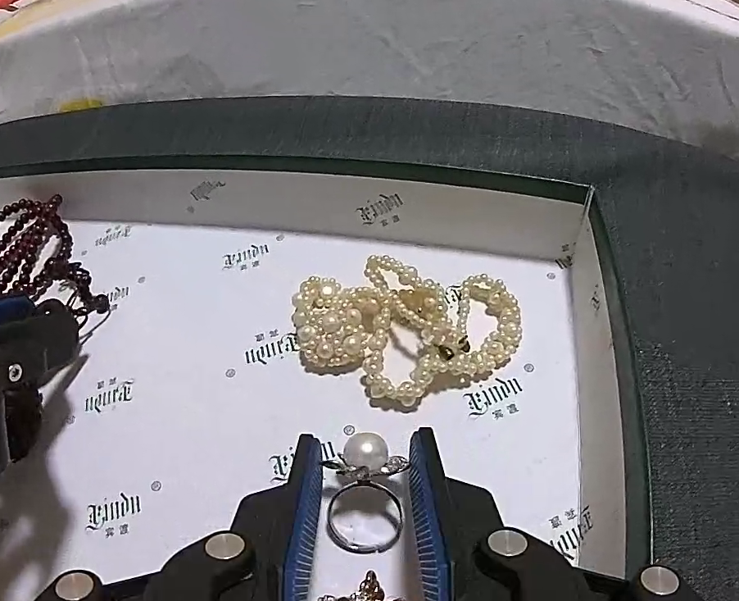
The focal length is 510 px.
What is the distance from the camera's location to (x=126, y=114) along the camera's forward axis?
342mm

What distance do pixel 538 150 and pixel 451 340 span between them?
0.558ft

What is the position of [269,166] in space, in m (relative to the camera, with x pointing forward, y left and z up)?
(0.184, 0.038, 0.051)

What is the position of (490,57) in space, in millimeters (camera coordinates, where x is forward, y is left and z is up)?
(296, -79, 159)

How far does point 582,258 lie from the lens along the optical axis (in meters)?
0.165

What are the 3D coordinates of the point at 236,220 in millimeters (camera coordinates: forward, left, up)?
(202, 55, 33)

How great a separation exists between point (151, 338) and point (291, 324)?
0.051m

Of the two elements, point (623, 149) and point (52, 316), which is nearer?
point (52, 316)

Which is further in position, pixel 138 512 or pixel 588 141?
pixel 588 141

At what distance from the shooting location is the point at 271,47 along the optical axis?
32.9cm

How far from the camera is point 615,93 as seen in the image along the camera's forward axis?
28.2cm

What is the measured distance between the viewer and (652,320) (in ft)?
0.566

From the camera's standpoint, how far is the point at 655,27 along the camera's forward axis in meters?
0.252

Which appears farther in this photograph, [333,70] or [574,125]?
[333,70]

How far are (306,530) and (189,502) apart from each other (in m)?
0.054

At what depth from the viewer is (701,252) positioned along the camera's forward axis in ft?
0.662

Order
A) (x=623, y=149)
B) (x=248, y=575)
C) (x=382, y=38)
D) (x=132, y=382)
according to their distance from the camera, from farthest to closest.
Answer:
1. (x=382, y=38)
2. (x=623, y=149)
3. (x=132, y=382)
4. (x=248, y=575)

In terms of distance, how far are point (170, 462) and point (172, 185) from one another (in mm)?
117

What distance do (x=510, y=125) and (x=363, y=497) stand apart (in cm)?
23.9

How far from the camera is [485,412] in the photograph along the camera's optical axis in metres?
0.142

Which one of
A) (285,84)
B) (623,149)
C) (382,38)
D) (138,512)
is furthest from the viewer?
(285,84)

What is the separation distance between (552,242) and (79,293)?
0.621ft

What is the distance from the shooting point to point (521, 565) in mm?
67
